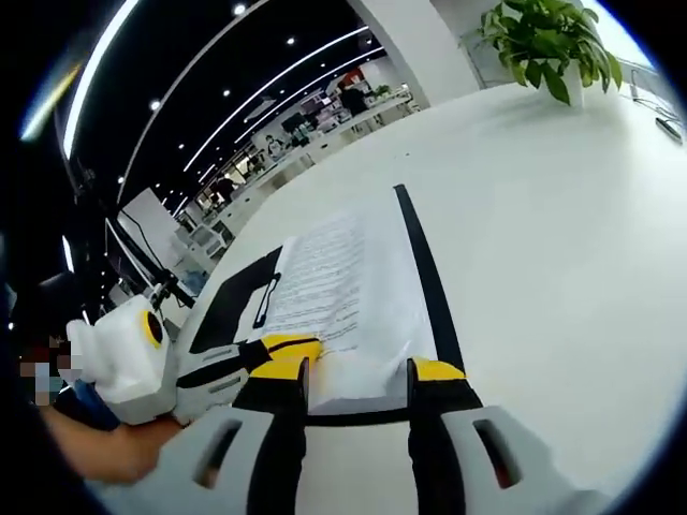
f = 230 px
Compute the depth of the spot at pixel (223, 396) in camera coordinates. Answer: approximately 11.5 cm
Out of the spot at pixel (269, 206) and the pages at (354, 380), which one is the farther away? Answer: the spot at pixel (269, 206)
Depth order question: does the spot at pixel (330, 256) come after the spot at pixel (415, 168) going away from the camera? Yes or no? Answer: no
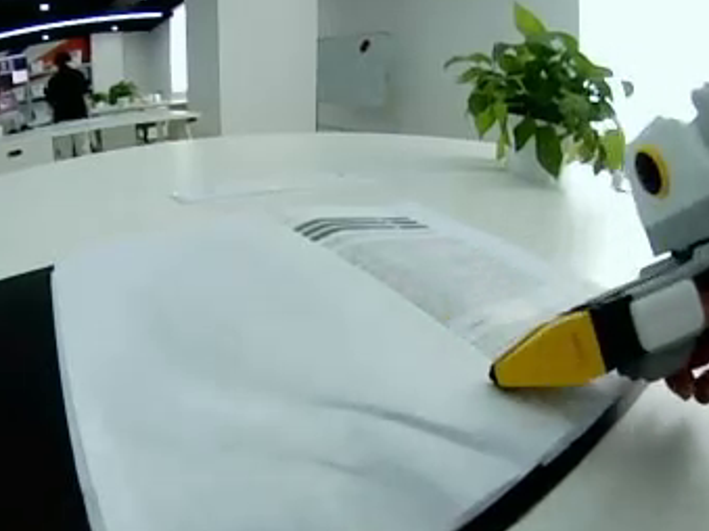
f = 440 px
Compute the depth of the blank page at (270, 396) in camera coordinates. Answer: approximately 17.3 cm
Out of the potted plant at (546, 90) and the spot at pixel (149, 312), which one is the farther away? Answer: the potted plant at (546, 90)
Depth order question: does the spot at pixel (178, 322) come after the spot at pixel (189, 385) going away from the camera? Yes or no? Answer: yes
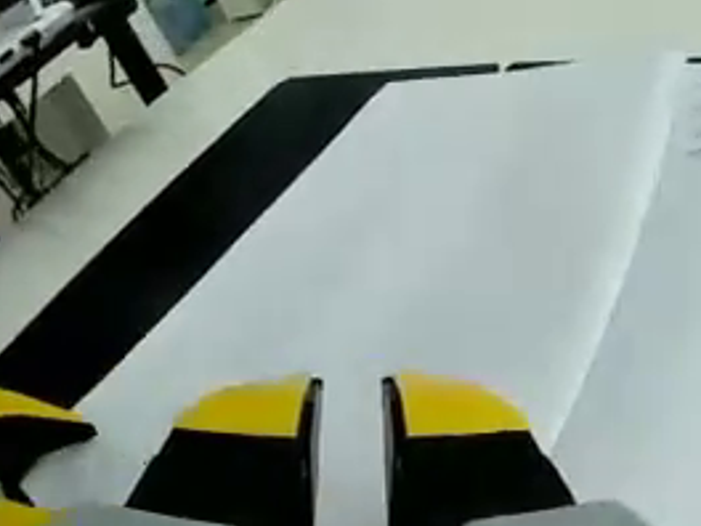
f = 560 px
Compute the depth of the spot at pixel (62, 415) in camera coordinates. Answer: approximately 20.2 cm
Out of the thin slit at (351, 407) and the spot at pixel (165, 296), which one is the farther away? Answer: the spot at pixel (165, 296)
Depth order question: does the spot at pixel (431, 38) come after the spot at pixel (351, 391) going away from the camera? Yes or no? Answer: yes
